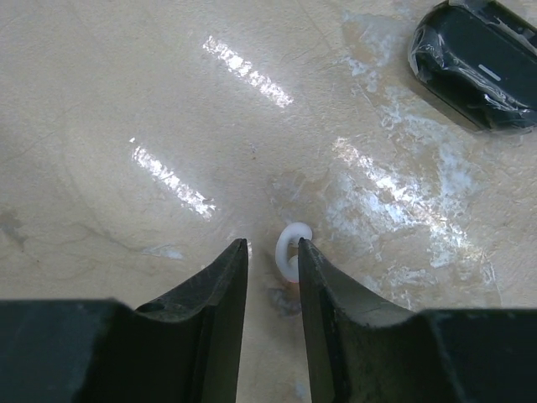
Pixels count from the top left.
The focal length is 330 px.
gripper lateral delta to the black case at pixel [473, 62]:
right by 7.9cm
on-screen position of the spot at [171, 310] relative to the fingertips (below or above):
below
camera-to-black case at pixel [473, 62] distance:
12.7cm
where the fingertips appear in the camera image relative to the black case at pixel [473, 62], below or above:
below
